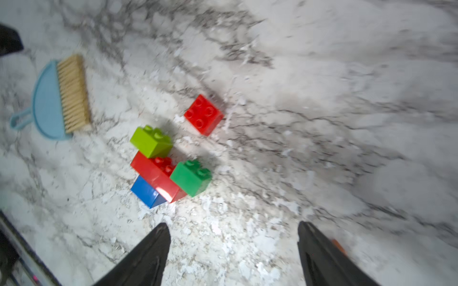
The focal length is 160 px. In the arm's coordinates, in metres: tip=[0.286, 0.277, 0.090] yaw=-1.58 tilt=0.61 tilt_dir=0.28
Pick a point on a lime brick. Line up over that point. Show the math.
Lime brick: at (153, 143)
Spot straight below the gripper: (245, 200)
Gap right in the picture ≈ -0.096 m
Gap up in the picture ≈ 0.057 m
Picture right, in the arm's axes = (cos(yaw), sin(yaw)) = (cos(-1.58), sin(-1.58)) = (-0.009, -1.000)
Picture up, in the arm's axes = (-sin(yaw), cos(yaw)) = (1.000, -0.009)
Move = gap right × picture right + gap up × picture up = -0.096 × (-0.009, -1.000) + 0.057 × (1.000, -0.009) = (0.058, 0.095) m
New position = tip + move = (0.286, 0.277) + (0.058, 0.095) = (0.344, 0.372) m
Distance to move = √(0.058² + 0.095²) = 0.111 m
Lined up already (within 0.02 m)? 0.111 ≥ 0.02, so no
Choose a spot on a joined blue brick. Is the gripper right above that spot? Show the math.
Joined blue brick: at (143, 191)
Spot straight below the gripper: (245, 200)
Gap right in the picture ≈ -0.106 m
Gap up in the picture ≈ 0.009 m
Picture right, in the arm's axes = (cos(yaw), sin(yaw)) = (cos(-1.58), sin(-1.58)) = (-0.009, -1.000)
Picture up, in the arm's axes = (-sin(yaw), cos(yaw)) = (1.000, -0.009)
Move = gap right × picture right + gap up × picture up = -0.106 × (-0.009, -1.000) + 0.009 × (1.000, -0.009) = (0.010, 0.106) m
New position = tip + move = (0.286, 0.277) + (0.010, 0.106) = (0.296, 0.383) m
Distance to move = √(0.010² + 0.106²) = 0.106 m
Lined up (within 0.02 m)? 0.106 ≥ 0.02, so no
